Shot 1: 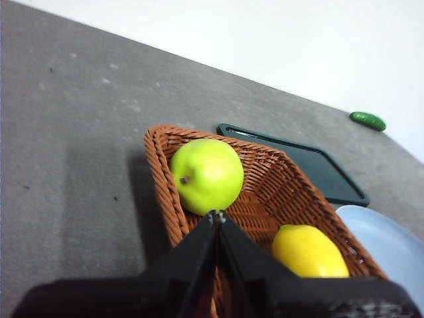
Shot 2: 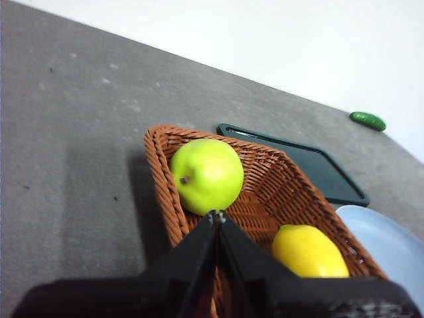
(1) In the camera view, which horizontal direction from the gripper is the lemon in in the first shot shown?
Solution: Right.
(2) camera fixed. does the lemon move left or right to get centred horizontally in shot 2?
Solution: Left.
